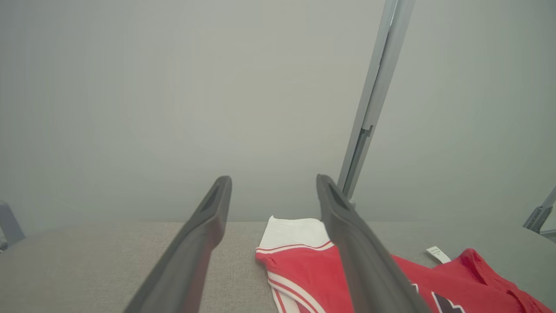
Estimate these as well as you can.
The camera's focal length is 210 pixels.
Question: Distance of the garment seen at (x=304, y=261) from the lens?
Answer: 289 millimetres.

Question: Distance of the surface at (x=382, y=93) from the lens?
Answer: 576 millimetres.

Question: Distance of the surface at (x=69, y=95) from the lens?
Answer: 446 millimetres.

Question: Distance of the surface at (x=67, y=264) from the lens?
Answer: 266 millimetres.

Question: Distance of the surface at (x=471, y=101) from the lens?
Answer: 621 millimetres.

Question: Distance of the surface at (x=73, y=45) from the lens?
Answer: 409 millimetres.

